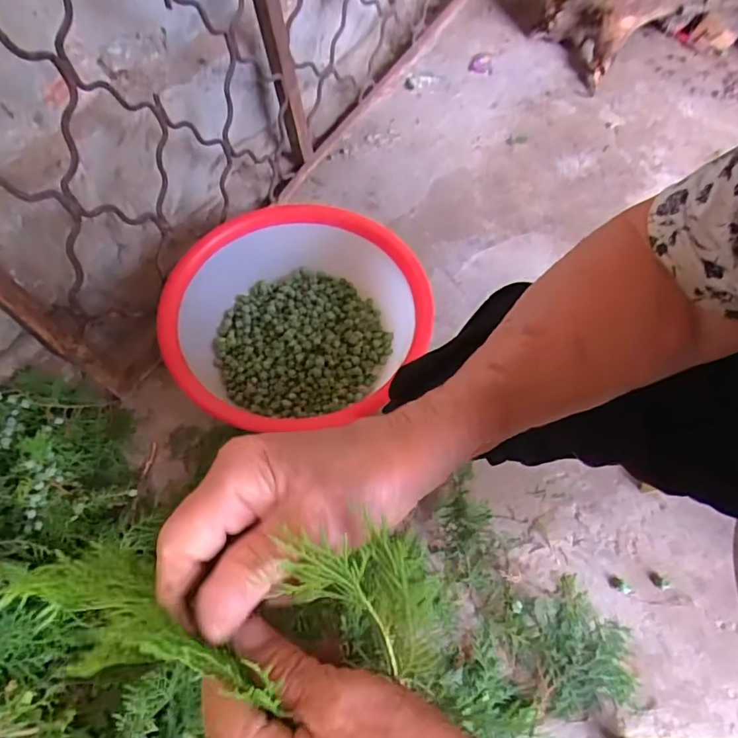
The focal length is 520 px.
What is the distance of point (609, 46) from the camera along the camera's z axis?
113.8 centimetres

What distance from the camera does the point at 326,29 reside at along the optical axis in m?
0.957

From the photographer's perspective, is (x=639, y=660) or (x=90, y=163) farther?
(x=90, y=163)

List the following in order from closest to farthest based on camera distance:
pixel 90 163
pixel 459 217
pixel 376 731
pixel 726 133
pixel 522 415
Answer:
pixel 376 731, pixel 522 415, pixel 90 163, pixel 459 217, pixel 726 133

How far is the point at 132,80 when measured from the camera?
0.709 m

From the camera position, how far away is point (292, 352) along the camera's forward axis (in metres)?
0.778

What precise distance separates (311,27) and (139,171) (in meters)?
0.441

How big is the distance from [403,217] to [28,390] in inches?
25.80

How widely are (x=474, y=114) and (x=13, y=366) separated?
0.969 m

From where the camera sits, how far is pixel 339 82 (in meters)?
0.946

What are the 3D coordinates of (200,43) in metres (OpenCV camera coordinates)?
(-0.236, -0.457, 0.734)

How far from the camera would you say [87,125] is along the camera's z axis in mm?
672

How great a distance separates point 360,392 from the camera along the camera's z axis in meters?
0.765

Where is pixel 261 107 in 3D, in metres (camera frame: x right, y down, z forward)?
(-0.180, -0.438, 0.876)

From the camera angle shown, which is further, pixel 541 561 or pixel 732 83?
pixel 732 83

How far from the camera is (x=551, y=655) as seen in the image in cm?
61.9

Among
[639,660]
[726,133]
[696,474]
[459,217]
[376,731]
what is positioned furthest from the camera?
[726,133]

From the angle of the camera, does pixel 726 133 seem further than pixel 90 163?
Yes

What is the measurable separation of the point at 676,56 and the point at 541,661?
4.460 feet

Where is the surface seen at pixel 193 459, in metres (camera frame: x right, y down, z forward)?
(-0.247, 0.127, 0.737)

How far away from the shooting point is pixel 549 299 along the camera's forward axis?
10.80 inches

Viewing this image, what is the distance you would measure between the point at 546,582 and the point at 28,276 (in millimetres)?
750

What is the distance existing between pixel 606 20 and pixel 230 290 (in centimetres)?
98.0
